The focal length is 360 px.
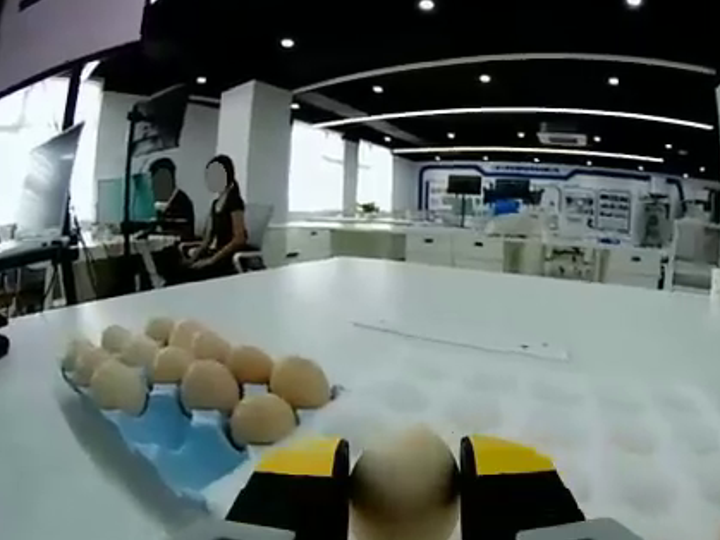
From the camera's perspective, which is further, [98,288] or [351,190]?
[351,190]

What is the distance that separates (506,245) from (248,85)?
379.4 centimetres

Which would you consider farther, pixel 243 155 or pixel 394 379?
pixel 243 155

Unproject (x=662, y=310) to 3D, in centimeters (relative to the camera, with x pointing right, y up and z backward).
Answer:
(60.6, -8.5, -54.2)

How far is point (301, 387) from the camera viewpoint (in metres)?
0.234

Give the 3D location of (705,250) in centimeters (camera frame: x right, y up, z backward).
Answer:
(260.0, 15.1, -181.4)

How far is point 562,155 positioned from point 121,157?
694.4cm

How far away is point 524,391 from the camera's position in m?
0.242

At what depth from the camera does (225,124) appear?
174.86 inches

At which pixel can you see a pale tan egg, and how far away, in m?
(404, 492), 0.089 m

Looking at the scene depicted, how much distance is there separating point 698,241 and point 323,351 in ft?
9.787

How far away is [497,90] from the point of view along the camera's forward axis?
4.460 metres

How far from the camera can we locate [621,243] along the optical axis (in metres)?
2.311

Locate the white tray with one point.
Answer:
(605, 427)

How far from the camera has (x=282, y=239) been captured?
3908mm

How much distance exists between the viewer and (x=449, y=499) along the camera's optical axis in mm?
91

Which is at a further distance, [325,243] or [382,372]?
[325,243]

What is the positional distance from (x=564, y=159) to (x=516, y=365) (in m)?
6.423

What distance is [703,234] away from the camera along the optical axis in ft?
5.993
